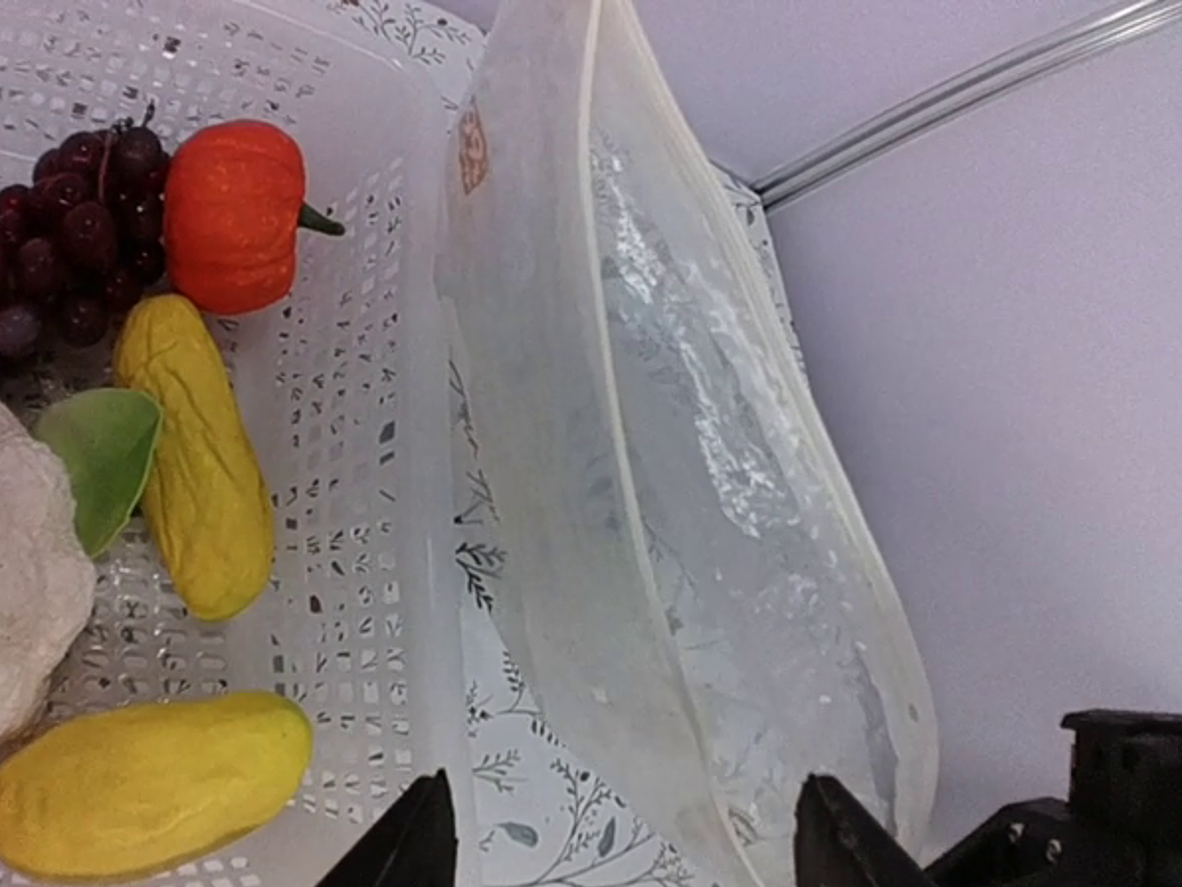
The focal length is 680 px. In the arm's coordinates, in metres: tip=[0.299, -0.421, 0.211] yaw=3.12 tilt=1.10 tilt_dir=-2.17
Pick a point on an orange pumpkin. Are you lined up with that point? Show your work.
Orange pumpkin: pixel (236, 208)
Going straight down, the gripper lands at: (295, 749)
Error right in the image ≈ -0.064 m
Error up in the image ≈ 0.173 m
Image right, in the arm's axes = (cos(yaw), sin(yaw)) = (cos(3.12), sin(3.12)) = (-1.000, 0.022)
Image up, in the arm's axes = (-sin(yaw), cos(yaw)) = (-0.022, -1.000)
Move = error right × image right + error up × image up = -0.064 × (-1.000, 0.022) + 0.173 × (-0.022, -1.000) = (0.060, -0.174) m
Target = tip + move = (0.299, -0.421) + (0.060, -0.174) = (0.359, -0.595) m
Length of the move = √(0.060² + (-0.174)²) = 0.184 m
Lined up (within 0.02 m)? 0.184 ≥ 0.02, so no
